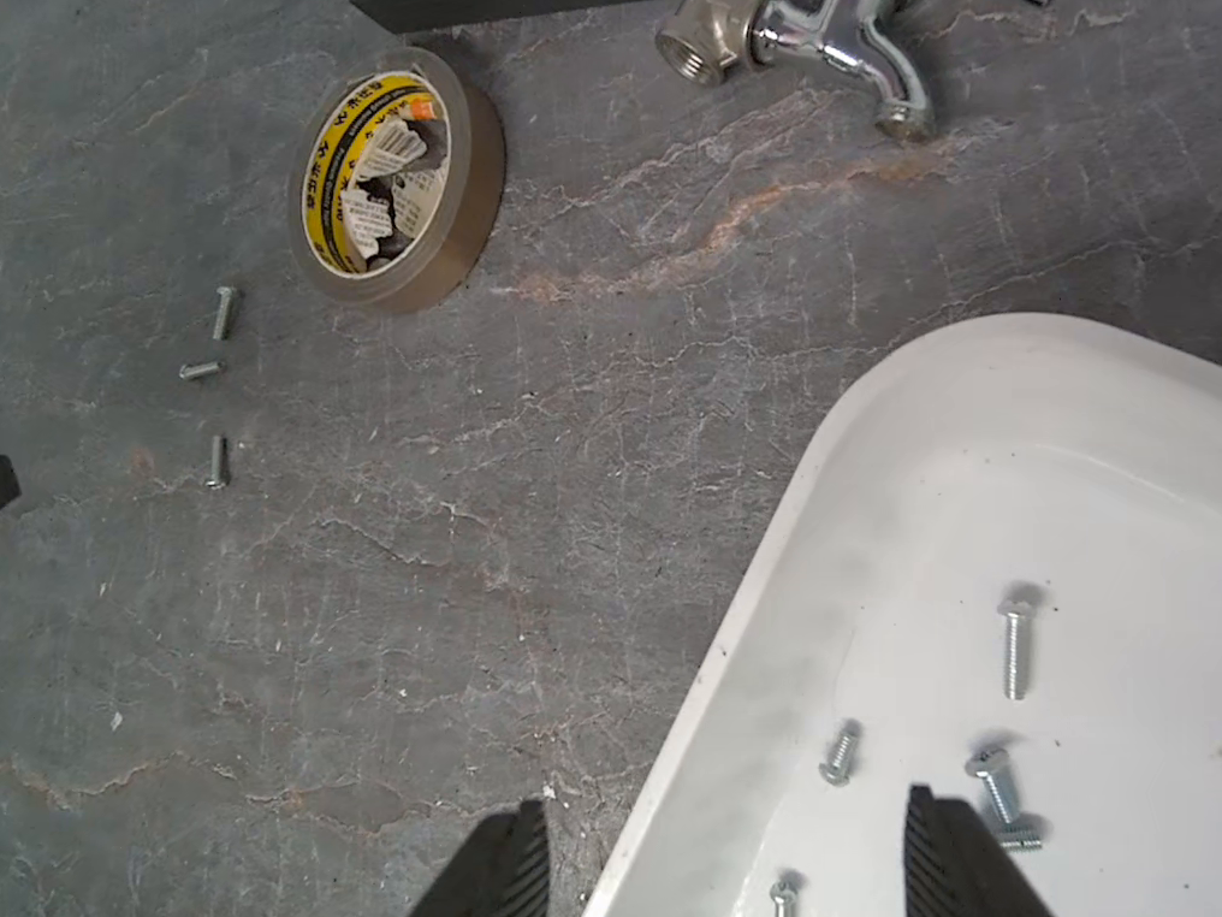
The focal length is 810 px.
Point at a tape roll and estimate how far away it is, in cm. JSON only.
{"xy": [417, 93], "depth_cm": 33.3}
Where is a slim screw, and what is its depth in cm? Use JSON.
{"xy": [786, 891], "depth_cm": 22.8}
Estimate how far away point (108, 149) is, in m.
0.451
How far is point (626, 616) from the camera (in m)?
0.269
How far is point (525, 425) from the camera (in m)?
0.299
